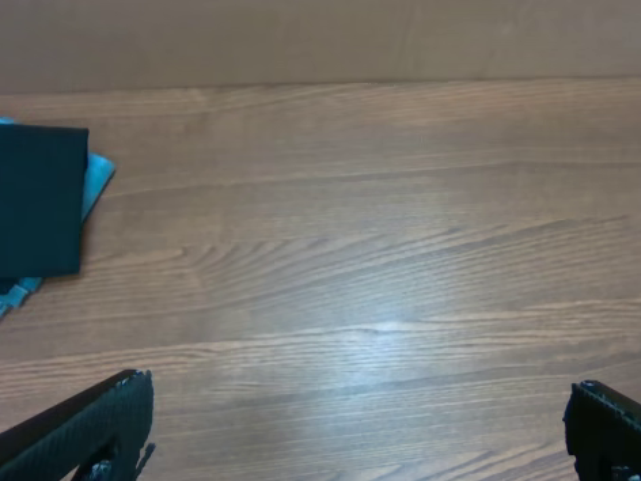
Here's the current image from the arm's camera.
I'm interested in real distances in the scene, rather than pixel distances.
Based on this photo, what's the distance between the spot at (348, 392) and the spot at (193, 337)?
roughly 196mm
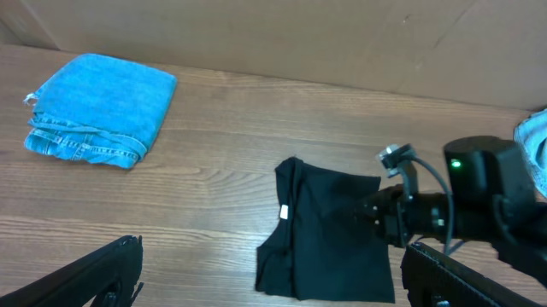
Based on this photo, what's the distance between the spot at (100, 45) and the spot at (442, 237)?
roughly 742mm
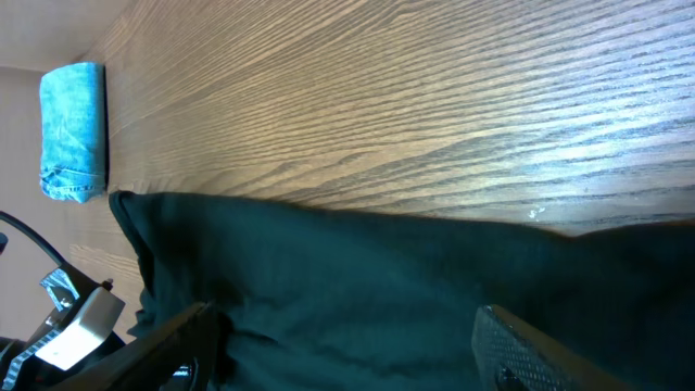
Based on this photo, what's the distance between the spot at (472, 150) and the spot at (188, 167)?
roughly 338mm
